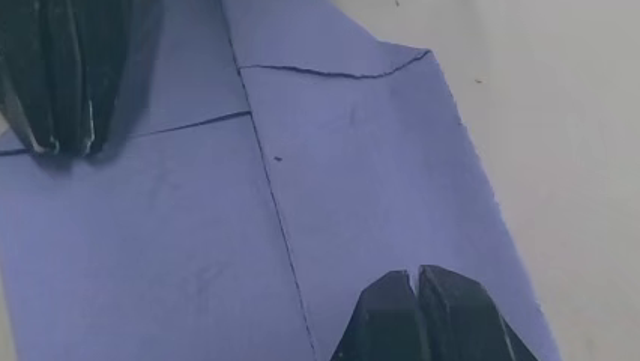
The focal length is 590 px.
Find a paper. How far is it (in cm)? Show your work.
Location: (188, 269)
Edge pixels: (10, 312), (459, 119)
Apparent size = √((459 - 10)² + (312 - 119)²) = 489 px
True size ≈ 9.3 cm
Depth = focal length × true size / apparent size = 590 × 9.3 / 489 = 11.2 cm
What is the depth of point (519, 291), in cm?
11.4
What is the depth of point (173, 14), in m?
0.128
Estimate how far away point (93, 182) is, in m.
0.107
